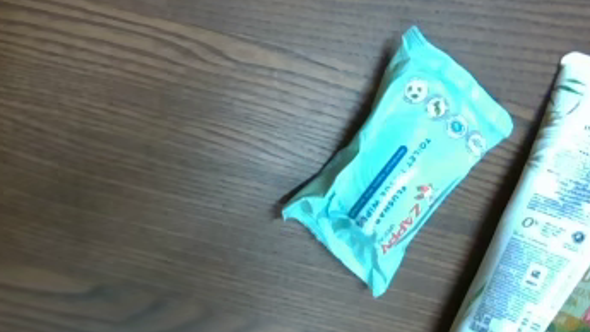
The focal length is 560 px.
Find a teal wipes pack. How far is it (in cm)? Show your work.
Position in the image: (365, 206)
Edge pixels: (328, 247), (466, 72)
Apparent span = √((466 - 328)² + (247 - 72)²) = 223 px
Actual span ≈ 12.3 cm
Depth = focal length × actual span / apparent span = 560 × 12.3 / 223 = 30.9 cm
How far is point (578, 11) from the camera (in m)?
0.325
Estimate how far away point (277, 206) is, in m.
0.342
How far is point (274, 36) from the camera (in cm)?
32.6
